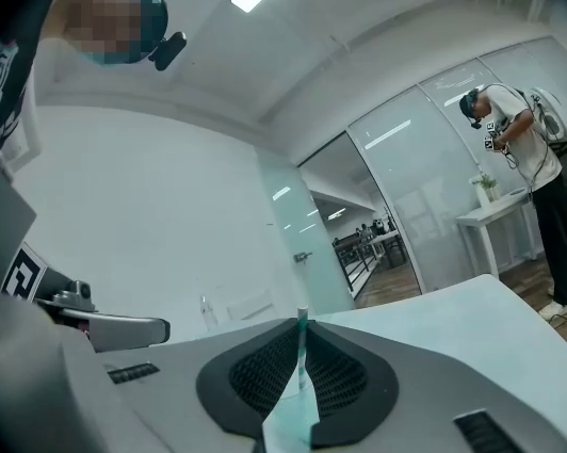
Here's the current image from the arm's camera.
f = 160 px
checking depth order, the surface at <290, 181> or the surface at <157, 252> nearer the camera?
The surface at <157, 252> is nearer.
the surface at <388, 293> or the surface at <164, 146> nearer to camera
That's the surface at <164, 146>.
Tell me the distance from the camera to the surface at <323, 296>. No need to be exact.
The surface at <323, 296> sits about 5 feet away.
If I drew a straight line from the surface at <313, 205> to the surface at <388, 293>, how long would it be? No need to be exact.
They're about 6 feet apart.
